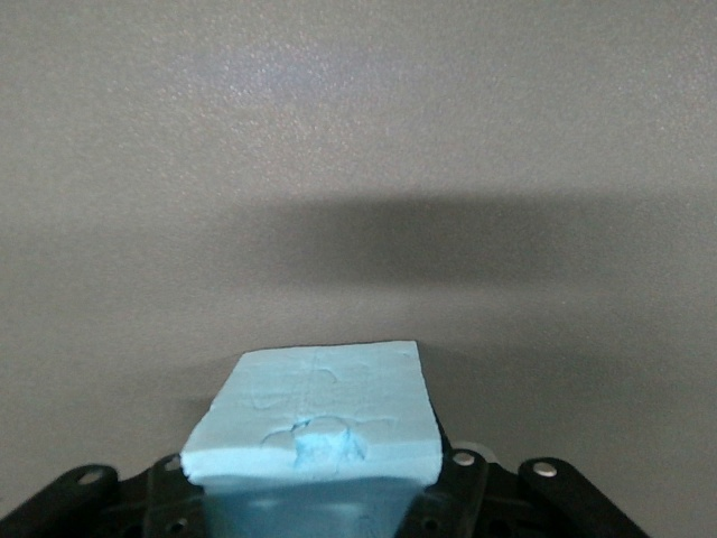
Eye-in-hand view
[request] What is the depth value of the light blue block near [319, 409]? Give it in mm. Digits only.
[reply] 112
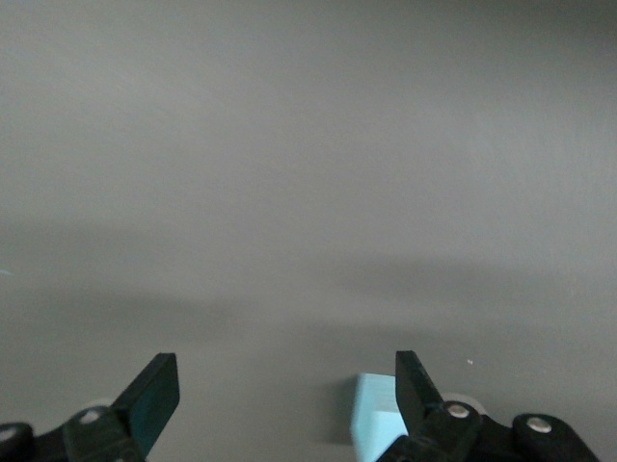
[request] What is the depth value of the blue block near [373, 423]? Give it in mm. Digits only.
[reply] 291
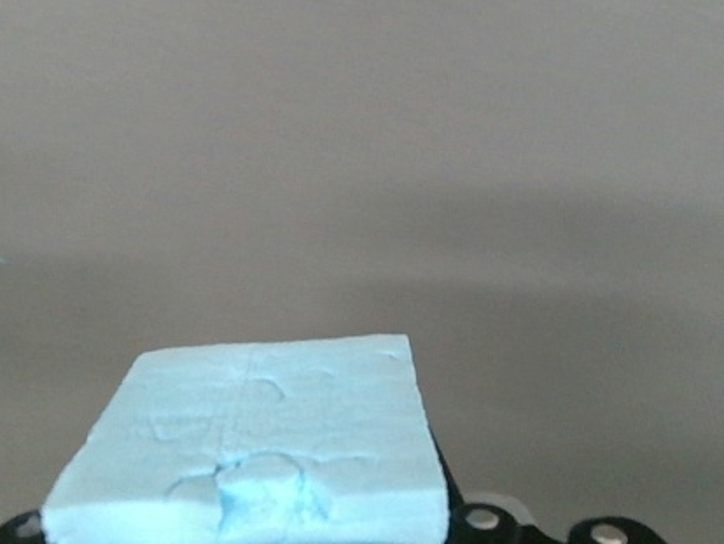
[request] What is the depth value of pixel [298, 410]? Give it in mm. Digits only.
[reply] 125
